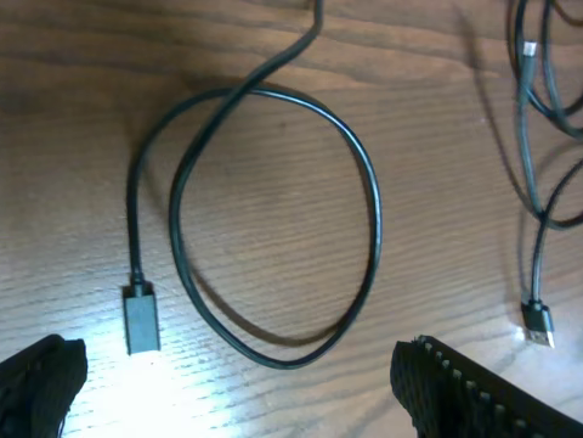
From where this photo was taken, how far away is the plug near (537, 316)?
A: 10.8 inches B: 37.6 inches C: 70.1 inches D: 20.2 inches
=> A
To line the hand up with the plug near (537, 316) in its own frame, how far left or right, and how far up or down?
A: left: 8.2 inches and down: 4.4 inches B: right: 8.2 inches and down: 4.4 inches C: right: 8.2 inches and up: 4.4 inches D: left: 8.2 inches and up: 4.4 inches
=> B
